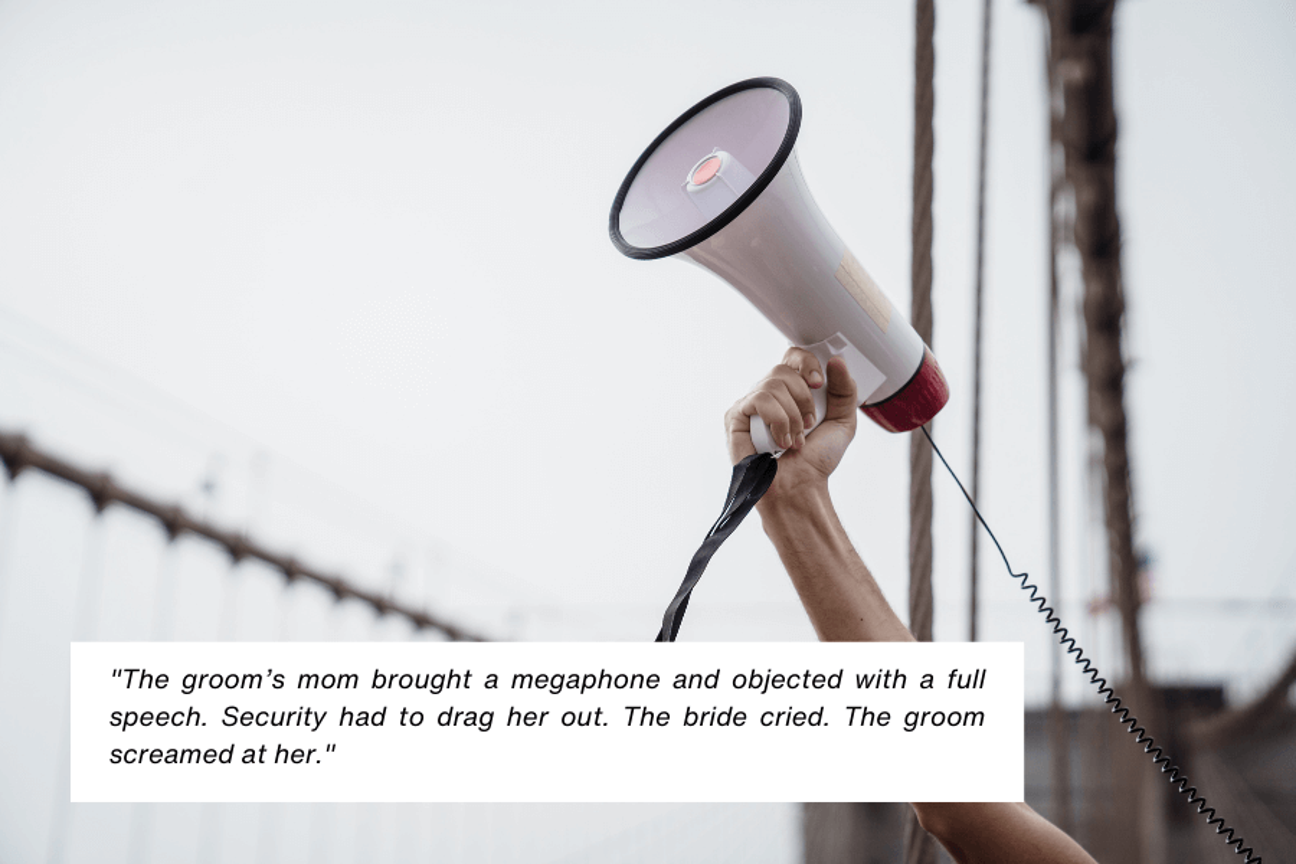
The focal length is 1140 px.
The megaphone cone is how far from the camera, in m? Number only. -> 0.913
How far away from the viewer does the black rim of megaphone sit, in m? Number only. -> 0.887
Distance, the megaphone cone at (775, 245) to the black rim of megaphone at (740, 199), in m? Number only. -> 0.050
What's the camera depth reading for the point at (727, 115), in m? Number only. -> 0.964
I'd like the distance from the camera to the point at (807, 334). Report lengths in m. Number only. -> 0.974
